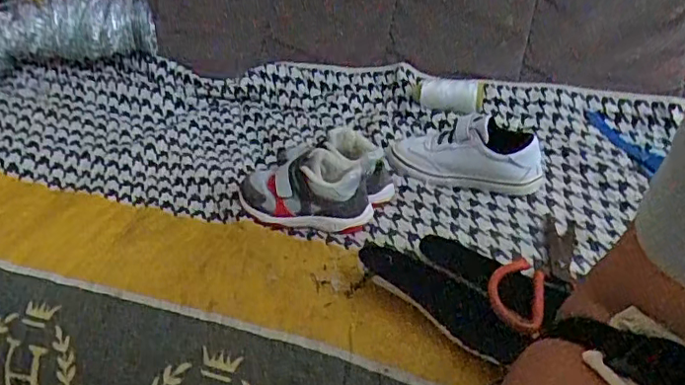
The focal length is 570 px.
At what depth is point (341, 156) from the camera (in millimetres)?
665

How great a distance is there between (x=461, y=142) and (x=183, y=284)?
14.31 inches

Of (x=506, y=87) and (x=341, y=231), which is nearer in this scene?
(x=341, y=231)

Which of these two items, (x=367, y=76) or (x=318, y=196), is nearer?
(x=318, y=196)

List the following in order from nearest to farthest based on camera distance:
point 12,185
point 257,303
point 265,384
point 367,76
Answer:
point 265,384 < point 257,303 < point 12,185 < point 367,76

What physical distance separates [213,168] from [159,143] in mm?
132

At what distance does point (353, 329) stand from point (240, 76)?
0.635 metres

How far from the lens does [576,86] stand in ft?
2.940

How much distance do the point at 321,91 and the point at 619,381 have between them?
2.614 ft

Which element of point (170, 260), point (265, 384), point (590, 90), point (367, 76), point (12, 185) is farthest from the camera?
point (367, 76)

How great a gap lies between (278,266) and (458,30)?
680 millimetres

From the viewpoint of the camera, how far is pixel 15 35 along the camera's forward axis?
3.100 feet

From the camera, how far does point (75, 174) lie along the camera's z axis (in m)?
0.756

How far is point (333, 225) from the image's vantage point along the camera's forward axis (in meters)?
0.627

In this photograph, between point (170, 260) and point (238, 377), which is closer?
point (238, 377)

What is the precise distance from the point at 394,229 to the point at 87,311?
0.322m

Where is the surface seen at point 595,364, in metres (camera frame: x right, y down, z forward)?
(0.125, 0.085, 0.282)

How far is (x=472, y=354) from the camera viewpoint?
0.469 m

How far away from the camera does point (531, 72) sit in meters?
0.936

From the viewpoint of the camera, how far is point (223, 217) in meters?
0.653

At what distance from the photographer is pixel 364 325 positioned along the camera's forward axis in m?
0.496

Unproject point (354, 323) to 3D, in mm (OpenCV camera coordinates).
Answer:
(11, 114, 497)

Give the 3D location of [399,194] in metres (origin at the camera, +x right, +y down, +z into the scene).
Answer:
(0.070, 0.003, 0.701)
